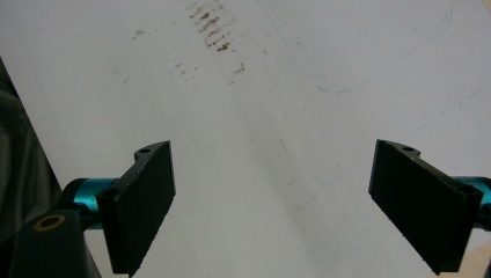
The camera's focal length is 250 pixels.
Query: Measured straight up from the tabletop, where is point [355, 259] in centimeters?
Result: Its height is 0.0 cm.
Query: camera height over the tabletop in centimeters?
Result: The camera is at 26.7 cm.
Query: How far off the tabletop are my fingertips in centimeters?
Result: The tips are 15.4 cm up.
